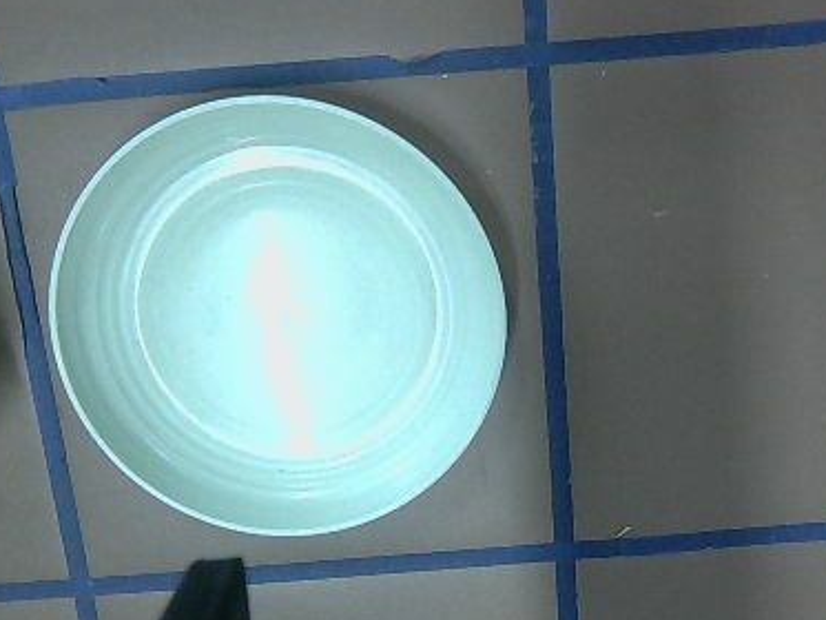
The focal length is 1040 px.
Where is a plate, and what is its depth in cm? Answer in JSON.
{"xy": [277, 306], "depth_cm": 46.7}
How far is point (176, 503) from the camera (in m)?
0.469
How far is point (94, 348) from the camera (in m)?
0.460
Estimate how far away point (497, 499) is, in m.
0.501
